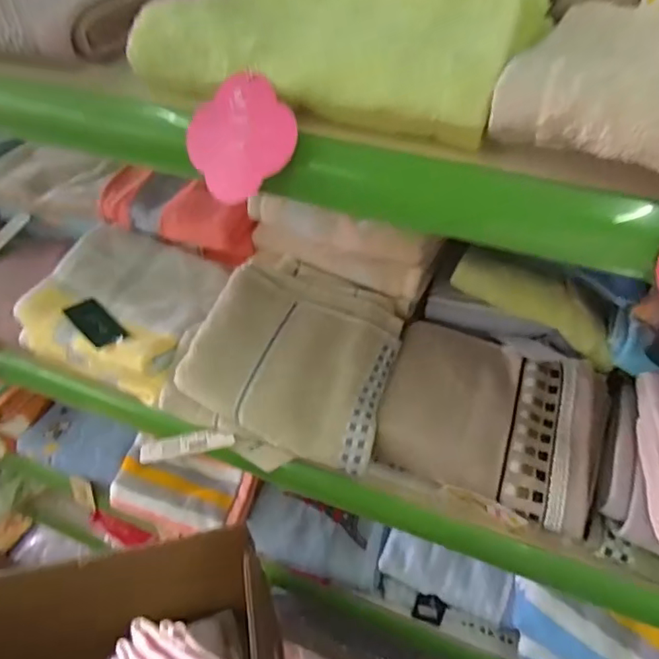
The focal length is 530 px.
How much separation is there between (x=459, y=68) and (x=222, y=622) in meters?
0.781

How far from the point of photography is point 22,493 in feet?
3.609

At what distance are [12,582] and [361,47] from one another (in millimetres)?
1016

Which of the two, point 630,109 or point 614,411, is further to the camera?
point 614,411

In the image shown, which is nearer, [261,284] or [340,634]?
[261,284]

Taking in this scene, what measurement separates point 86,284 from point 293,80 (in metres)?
0.421

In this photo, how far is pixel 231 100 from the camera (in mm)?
254

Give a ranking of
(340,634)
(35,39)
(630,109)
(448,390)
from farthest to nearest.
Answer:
(340,634) > (448,390) > (35,39) > (630,109)

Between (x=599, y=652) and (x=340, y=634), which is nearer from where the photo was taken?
(x=599, y=652)

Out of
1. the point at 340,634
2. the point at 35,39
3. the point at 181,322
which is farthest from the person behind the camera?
the point at 340,634

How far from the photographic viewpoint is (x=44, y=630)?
93.1 centimetres

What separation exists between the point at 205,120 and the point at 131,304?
1.105ft

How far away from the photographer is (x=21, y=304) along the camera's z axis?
54.7 cm

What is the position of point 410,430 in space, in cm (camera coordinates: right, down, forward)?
(6.9, 8.6, 45.1)

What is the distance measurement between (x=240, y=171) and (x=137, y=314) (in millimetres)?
332

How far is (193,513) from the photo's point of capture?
73.0 cm

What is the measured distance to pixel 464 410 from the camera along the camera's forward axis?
46.0 centimetres

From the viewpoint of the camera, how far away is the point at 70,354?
525 mm

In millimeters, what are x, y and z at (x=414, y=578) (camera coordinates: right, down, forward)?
(108, 317, 675)

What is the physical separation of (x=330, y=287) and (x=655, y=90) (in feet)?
1.233

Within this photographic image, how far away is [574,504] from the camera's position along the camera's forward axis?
40.5 centimetres

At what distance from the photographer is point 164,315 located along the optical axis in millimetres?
542

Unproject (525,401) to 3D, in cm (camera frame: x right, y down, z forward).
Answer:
(17.3, 6.4, 46.6)
